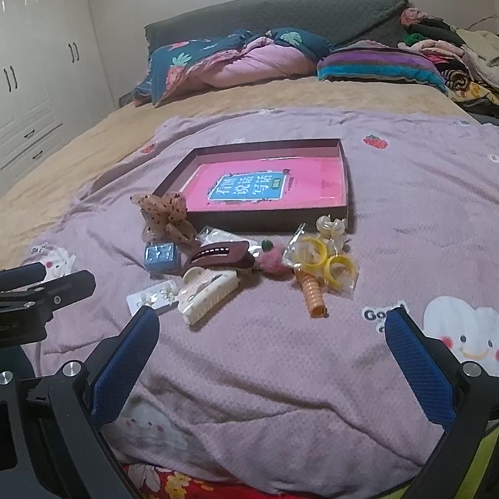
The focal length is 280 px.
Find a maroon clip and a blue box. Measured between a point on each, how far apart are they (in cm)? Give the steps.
Maroon clip: at (223, 255), depth ≈ 31.0 cm
Blue box: at (161, 257), depth ≈ 32.7 cm
Difference across the image ≈ 8.4 cm
Depth difference = 32.7 - 31.0 = 1.7 cm
Total distance = sqrt(difference across the image^2 + depth difference^2) = sqrt(8.4^2 + 1.7^2) = 8.6 cm
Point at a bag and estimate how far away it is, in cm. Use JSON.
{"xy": [327, 264], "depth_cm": 28.5}
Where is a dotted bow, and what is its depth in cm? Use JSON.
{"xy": [164, 216], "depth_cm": 35.5}
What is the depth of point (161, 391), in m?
0.227
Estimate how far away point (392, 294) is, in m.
0.263
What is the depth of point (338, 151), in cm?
50.5
